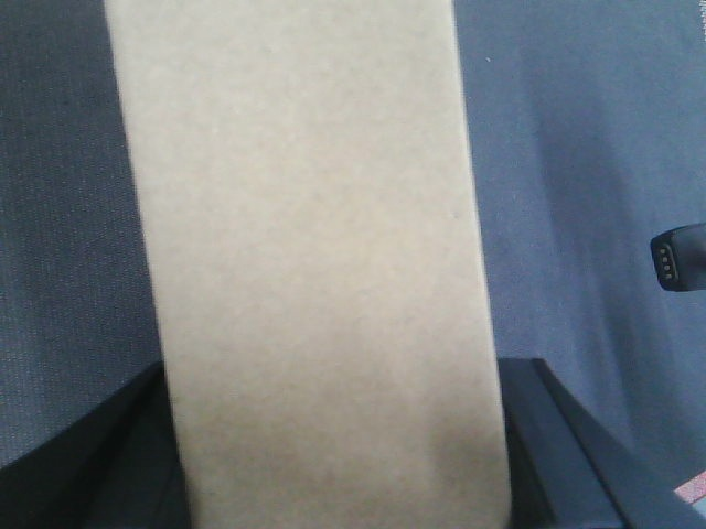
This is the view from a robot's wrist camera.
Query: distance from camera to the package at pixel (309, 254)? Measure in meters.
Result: 0.077 m
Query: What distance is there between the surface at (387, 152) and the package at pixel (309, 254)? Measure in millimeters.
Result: 18 mm
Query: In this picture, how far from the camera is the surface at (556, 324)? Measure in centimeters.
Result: 46.0 cm
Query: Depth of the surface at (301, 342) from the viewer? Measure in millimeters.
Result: 77 mm
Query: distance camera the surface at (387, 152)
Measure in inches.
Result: 3.1 in
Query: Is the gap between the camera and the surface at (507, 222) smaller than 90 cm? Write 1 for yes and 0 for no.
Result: 1
